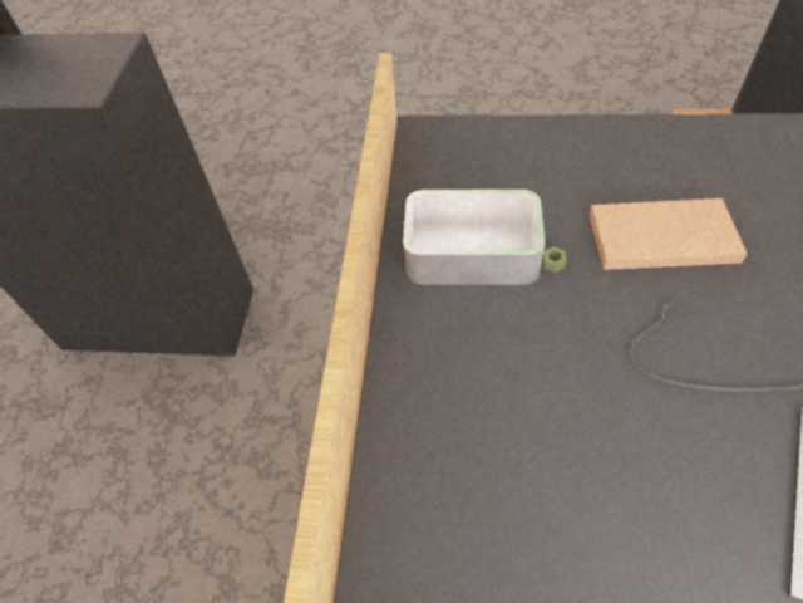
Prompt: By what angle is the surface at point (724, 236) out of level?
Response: 0°.

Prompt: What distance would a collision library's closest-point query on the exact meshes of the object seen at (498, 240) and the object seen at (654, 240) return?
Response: 91 millimeters.

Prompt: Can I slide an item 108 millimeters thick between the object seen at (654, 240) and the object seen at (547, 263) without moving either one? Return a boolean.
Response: False

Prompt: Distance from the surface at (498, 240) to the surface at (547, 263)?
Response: 90 millimeters.

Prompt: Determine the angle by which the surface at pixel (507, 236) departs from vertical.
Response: 90°.

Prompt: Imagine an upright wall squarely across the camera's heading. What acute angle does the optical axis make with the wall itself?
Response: 37°.

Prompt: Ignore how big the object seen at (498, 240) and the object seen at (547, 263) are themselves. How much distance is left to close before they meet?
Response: 7 millimeters.

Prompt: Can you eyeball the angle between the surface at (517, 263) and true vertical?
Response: 0°.

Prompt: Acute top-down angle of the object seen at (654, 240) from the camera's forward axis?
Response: 86°.

